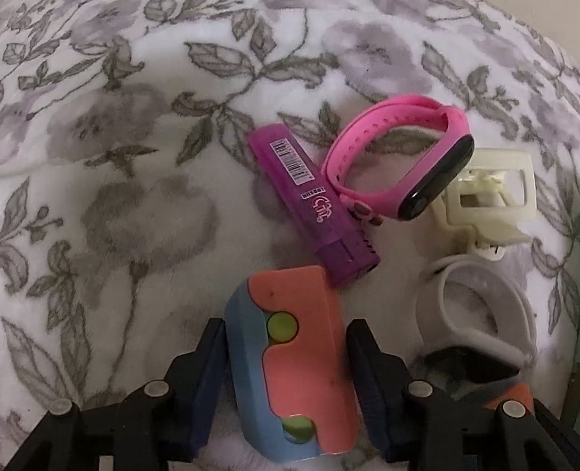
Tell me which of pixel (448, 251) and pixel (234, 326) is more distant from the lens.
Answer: pixel (448, 251)
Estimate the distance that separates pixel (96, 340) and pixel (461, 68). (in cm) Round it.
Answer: 27 centimeters
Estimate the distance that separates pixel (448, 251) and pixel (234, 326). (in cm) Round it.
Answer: 10 centimeters
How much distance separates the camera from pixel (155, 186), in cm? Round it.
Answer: 14 centimeters
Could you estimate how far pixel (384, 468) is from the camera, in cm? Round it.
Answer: 11 centimeters
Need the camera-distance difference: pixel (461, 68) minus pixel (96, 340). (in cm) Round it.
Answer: 6 centimeters
